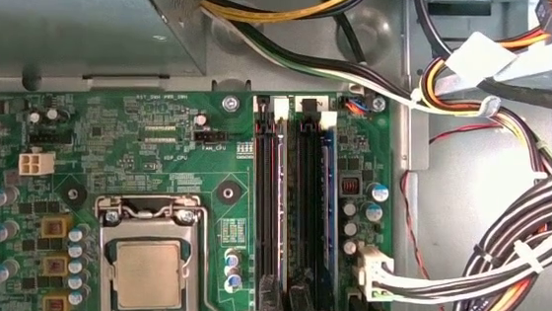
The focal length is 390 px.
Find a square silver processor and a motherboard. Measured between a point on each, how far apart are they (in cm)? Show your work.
Square silver processor: at (146, 281), depth ≈ 18.5 cm
Motherboard: at (113, 216), depth ≈ 18.7 cm
Difference in the image plane ≈ 3.5 cm
Depth difference = 18.7 - 18.5 = 0.2 cm
Straight-line distance = sqrt(difference in the image plane^2 + depth difference^2) = sqrt(3.5^2 + 0.2^2) = 3.5 cm
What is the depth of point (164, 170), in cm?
19.1
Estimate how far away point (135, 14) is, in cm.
9.9
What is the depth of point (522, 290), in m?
0.141
